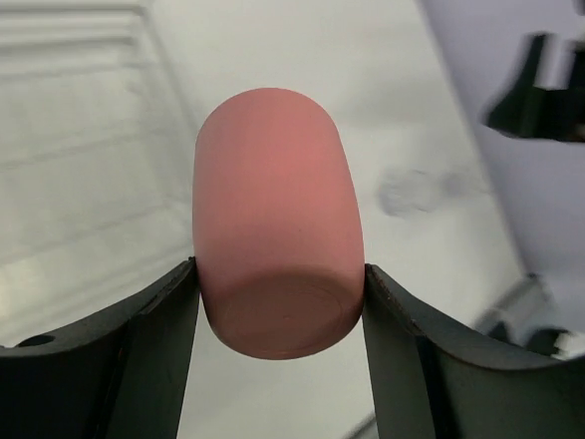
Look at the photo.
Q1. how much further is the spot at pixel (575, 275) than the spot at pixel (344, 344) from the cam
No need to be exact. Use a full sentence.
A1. The difference in camera distance, the spot at pixel (575, 275) minus the spot at pixel (344, 344), is 0.25 m.

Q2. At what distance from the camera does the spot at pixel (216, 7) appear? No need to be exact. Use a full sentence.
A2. The spot at pixel (216, 7) has a depth from the camera of 0.55 m.

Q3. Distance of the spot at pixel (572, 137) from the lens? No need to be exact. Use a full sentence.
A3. Measured from the camera, the spot at pixel (572, 137) is 0.36 m away.

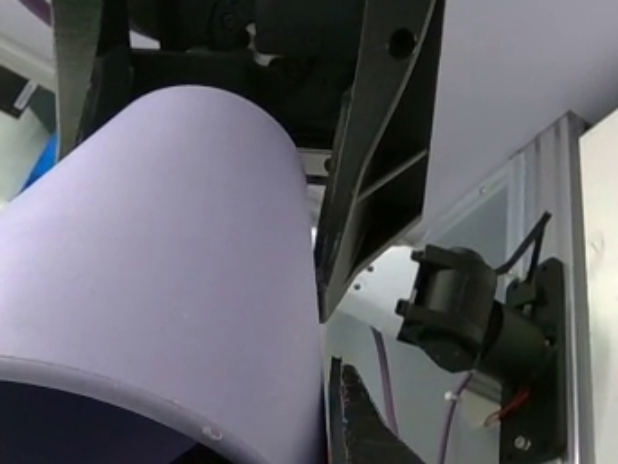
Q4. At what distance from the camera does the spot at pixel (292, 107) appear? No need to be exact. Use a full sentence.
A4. The spot at pixel (292, 107) has a depth from the camera of 0.25 m.

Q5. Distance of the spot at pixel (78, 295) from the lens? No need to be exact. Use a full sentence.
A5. Measured from the camera, the spot at pixel (78, 295) is 0.09 m away.

